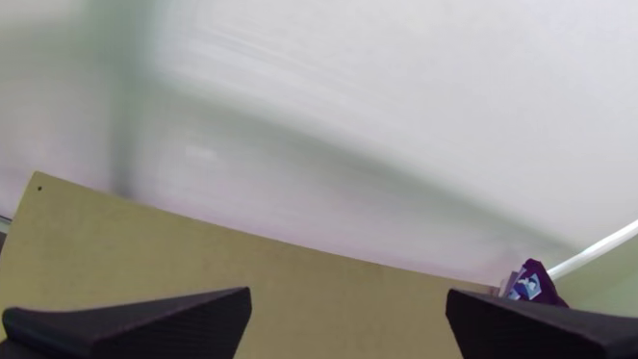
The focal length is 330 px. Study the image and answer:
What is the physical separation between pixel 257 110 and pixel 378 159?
7.72 inches

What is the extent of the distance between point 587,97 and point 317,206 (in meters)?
0.493

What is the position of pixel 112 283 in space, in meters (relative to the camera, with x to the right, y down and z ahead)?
(-0.270, 0.124, 0.352)

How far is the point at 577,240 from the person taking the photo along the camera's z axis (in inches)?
30.91

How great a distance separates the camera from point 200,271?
16.69 inches

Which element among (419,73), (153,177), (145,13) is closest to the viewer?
(145,13)

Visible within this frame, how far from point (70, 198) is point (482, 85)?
58.3 centimetres

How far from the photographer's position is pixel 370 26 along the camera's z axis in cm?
32.5

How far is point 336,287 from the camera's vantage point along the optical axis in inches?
20.25

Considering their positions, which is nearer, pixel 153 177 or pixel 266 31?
pixel 266 31

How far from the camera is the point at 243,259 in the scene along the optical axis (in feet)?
1.539

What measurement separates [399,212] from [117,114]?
507mm

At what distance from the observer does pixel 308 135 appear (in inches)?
17.82

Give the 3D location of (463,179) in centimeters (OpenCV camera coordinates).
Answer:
(25.0, -0.4, 54.0)

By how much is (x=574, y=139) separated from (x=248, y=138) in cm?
53.5

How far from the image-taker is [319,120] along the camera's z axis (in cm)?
43.2

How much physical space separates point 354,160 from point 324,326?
25.5 centimetres

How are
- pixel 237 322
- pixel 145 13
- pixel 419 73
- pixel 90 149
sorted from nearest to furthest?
pixel 237 322, pixel 145 13, pixel 419 73, pixel 90 149

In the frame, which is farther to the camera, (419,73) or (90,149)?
(90,149)

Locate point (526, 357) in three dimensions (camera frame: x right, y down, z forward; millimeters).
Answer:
(46, 39, 56)

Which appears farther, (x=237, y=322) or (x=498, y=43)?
(x=498, y=43)

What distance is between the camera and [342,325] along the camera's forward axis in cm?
47.7

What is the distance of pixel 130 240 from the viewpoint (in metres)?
0.398
